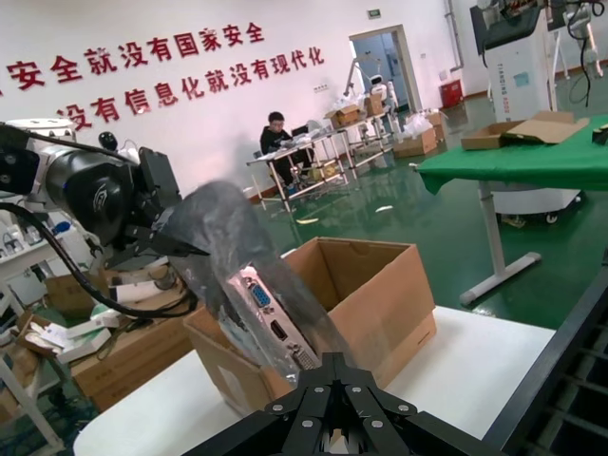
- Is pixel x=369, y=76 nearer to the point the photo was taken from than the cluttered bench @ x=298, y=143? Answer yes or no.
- no
